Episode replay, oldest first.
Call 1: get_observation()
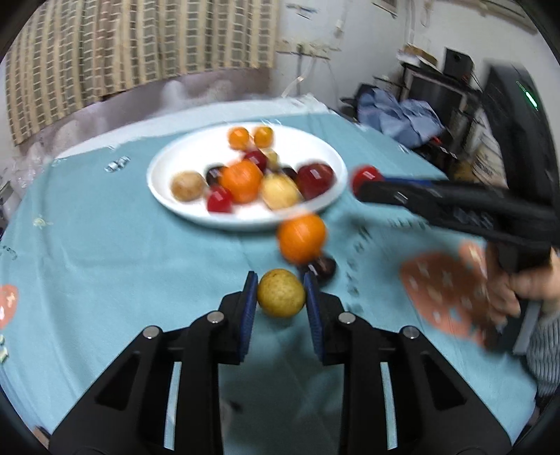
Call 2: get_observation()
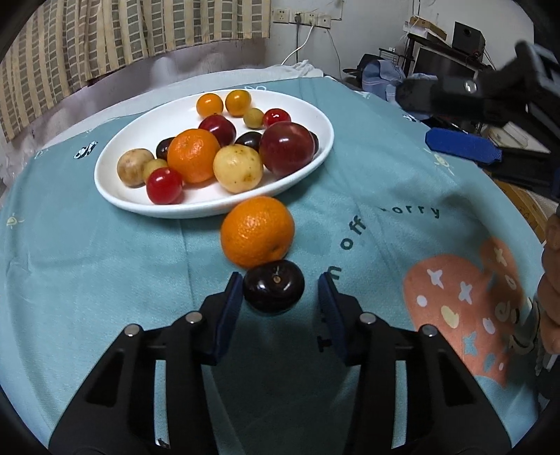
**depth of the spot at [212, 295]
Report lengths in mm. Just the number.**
91

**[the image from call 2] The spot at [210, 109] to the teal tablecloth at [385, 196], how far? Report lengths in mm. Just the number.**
236

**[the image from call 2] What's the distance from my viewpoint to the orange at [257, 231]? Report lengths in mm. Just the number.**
109

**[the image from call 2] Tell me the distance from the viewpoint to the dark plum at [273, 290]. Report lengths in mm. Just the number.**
101

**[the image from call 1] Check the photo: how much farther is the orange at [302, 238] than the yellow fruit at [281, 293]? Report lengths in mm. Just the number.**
63

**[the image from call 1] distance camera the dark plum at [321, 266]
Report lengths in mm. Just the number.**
159

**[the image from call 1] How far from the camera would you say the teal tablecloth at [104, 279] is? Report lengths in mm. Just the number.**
150

